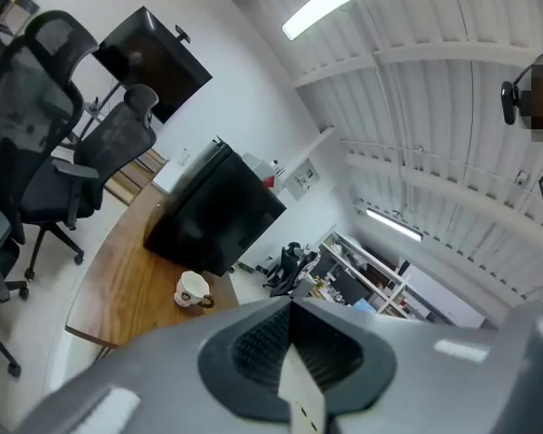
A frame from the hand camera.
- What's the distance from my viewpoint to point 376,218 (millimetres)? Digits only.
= 2700
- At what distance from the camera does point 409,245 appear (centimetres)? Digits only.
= 288.0
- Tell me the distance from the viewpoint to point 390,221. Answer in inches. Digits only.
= 94.5
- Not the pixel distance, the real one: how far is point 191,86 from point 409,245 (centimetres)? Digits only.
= 462.9
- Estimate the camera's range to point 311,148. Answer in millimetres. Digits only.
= 2408
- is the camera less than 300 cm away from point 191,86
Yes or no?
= yes
